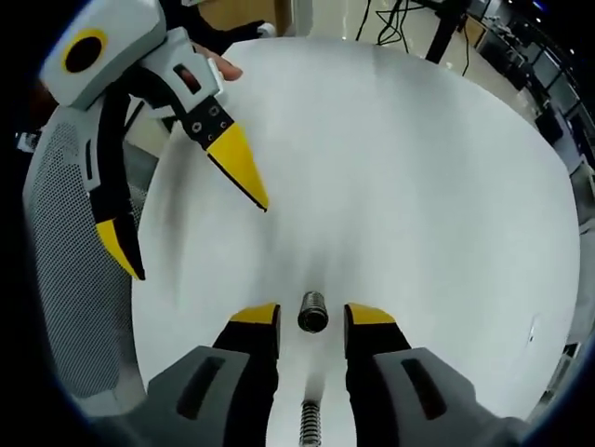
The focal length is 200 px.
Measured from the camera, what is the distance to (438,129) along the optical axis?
17.9cm

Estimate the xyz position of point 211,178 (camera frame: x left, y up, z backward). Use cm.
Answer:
(8.9, 4.0, -17.0)

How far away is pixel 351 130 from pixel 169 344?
0.281m

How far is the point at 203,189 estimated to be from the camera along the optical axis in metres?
0.168

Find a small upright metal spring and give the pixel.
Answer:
(314, 313)

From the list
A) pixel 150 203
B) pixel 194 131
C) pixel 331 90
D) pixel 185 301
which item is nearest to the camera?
pixel 194 131

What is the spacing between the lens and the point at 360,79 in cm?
19.9

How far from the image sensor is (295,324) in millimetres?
138

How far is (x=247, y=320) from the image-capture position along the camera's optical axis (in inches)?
3.36

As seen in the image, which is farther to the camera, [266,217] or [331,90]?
[331,90]

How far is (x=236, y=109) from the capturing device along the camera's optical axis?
19.1 cm

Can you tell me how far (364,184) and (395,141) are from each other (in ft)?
0.212

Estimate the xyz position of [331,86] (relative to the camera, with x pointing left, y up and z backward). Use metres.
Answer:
(-0.031, 0.160, -0.195)

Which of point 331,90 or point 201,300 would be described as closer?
point 201,300

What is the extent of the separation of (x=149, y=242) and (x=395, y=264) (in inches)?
9.31

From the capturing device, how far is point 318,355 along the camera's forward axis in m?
0.131

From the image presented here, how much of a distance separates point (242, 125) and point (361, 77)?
0.163 m

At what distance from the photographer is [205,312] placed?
141 millimetres
